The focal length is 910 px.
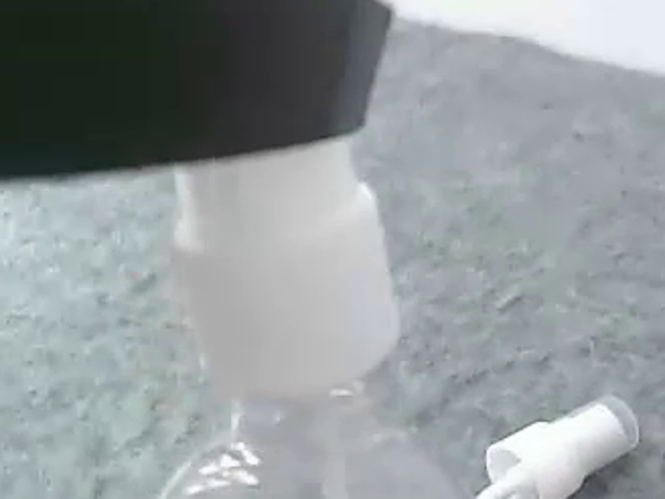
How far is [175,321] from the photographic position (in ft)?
1.09

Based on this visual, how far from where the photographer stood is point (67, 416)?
0.30 m

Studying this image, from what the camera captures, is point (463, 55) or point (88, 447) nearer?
point (88, 447)

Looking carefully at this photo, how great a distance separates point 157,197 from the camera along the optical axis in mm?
394

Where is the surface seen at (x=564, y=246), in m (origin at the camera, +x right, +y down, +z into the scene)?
(0.088, -0.001, 0.344)

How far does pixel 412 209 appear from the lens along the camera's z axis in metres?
0.37

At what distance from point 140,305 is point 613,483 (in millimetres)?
179

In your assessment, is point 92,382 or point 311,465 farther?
point 92,382

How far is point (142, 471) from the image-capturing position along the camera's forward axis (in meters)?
0.28

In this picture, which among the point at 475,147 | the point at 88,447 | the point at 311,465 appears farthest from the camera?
the point at 475,147

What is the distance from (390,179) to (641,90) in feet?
0.43

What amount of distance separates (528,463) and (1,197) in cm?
27.0

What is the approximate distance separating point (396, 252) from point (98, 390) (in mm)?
120

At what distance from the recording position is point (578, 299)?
0.32 m

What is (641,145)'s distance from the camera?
399 millimetres

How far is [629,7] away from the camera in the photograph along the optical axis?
0.46 meters

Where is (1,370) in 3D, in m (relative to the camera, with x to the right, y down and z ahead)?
(-0.116, 0.042, 0.322)
